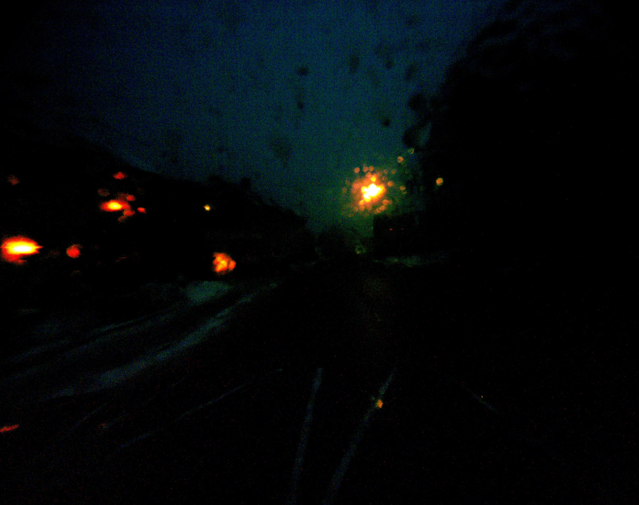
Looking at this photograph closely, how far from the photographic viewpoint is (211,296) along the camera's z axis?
28.6 ft

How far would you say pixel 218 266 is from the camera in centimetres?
1623

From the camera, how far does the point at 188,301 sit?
814cm

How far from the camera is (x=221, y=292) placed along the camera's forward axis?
9.03m

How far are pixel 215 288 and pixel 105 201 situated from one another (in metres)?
9.72

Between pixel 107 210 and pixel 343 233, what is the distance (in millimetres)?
58239

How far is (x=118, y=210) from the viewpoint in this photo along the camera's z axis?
1344 centimetres

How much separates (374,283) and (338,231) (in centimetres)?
5730

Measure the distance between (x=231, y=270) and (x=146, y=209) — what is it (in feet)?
21.7

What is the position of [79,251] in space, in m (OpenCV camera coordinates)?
(-11.92, -0.18, 11.11)

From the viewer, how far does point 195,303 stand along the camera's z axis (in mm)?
7171

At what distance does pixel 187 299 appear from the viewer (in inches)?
330

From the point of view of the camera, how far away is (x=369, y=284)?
11238mm

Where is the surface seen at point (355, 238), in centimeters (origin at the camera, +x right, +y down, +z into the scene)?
(1147, -530, 7369)

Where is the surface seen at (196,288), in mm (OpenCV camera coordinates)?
(-5381, 1467, 9726)

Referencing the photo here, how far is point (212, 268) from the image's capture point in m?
15.6
